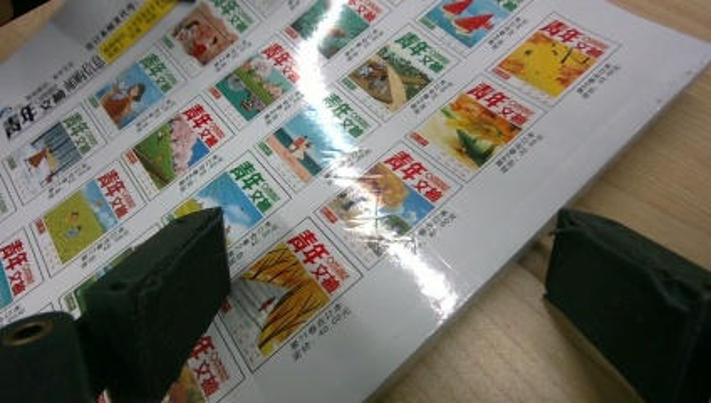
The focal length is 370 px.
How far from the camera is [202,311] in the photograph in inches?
2.95

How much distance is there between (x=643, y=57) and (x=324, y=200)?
0.341 ft

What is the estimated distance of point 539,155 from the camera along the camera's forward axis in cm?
10.0

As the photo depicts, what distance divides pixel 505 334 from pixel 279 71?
0.115 m

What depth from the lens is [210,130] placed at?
12.9 cm

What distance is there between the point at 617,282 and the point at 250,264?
0.083 meters

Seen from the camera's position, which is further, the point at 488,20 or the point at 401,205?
the point at 488,20

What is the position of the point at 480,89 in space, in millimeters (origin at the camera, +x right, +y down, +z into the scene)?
(40, -35, 115)

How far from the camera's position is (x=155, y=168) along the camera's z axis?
0.126 m

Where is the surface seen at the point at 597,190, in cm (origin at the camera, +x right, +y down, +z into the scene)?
(7.3, -0.3, 10.9)

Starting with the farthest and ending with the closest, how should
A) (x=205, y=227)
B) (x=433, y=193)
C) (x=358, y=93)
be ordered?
(x=358, y=93) → (x=433, y=193) → (x=205, y=227)

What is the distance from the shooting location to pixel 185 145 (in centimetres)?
12.8

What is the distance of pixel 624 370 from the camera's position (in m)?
0.066

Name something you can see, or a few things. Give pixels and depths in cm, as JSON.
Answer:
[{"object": "cover", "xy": [336, 126], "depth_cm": 11.9}]

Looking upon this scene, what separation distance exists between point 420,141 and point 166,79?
10.6 cm

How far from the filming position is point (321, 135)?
4.68 inches

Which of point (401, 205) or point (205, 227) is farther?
point (401, 205)

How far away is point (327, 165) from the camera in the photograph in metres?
0.113
